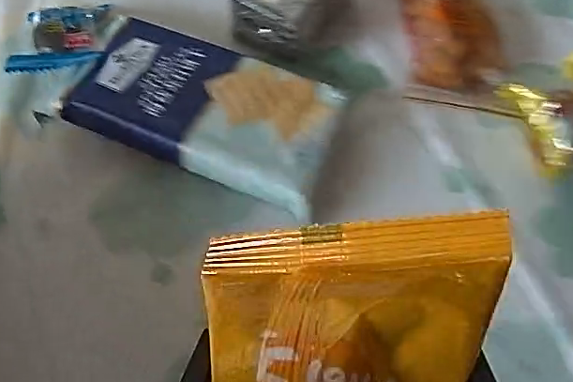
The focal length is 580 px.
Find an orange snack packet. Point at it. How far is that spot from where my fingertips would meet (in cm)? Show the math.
Where the fingertips would meet: at (340, 350), depth ≈ 13.1 cm
Orange snack packet: at (346, 334), depth ≈ 9.0 cm
Ahead = object depth − fingertip depth = 9.0 − 13.1 = -4.1 cm
Right of the fingertips ≈ 0.1 cm
Down from the fingertips ≈ -1.4 cm
Straight-line distance = √(ahead² + right² + down²) = √((-4.1)² + 0.1² + (-1.4)²) = 4.3 cm
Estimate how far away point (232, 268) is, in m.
0.094
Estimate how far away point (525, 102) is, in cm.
22.9
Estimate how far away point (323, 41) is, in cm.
26.1
